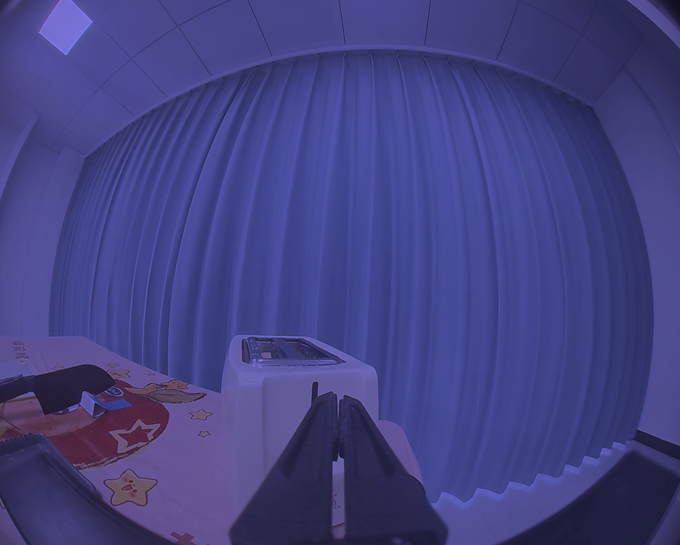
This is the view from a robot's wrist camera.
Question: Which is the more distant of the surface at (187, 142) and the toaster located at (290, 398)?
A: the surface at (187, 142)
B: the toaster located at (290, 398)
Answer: A

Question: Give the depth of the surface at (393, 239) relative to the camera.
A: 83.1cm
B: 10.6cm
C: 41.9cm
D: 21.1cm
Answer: A

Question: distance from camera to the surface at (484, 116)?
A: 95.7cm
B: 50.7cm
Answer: A

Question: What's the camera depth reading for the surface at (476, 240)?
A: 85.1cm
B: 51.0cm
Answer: A

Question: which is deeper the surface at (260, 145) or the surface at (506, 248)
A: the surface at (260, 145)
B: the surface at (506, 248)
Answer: A

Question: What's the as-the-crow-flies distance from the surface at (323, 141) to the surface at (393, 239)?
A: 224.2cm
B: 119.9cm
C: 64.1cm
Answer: C

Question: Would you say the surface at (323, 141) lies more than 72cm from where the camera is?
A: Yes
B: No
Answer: A

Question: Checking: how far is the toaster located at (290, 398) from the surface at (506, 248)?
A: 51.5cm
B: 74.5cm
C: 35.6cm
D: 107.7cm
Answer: D

